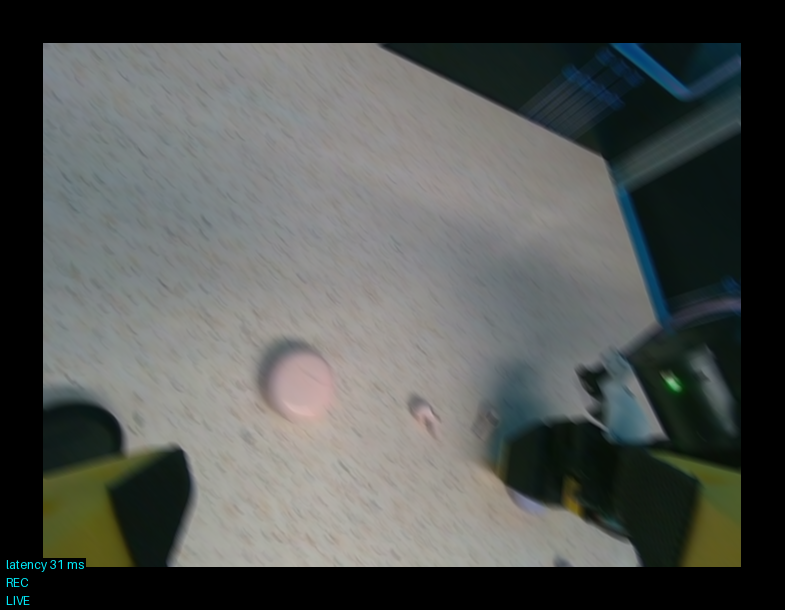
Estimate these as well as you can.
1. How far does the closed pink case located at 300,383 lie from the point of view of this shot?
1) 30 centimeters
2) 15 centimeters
1)
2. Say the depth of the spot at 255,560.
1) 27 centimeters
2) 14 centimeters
1)
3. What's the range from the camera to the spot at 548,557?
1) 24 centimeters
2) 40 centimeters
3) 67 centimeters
2)
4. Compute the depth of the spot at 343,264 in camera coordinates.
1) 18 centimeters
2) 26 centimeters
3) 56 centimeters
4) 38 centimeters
4)
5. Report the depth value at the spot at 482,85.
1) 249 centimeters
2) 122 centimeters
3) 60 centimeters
3)
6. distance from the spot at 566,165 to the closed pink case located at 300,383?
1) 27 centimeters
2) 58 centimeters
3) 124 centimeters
2)
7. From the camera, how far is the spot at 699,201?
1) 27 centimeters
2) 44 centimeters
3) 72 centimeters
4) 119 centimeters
3)
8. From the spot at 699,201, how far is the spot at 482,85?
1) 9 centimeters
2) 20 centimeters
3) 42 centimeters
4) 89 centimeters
3)
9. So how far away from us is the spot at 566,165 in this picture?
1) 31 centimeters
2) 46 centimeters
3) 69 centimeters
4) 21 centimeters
3)
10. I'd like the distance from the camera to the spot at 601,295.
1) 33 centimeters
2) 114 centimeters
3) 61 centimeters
3)
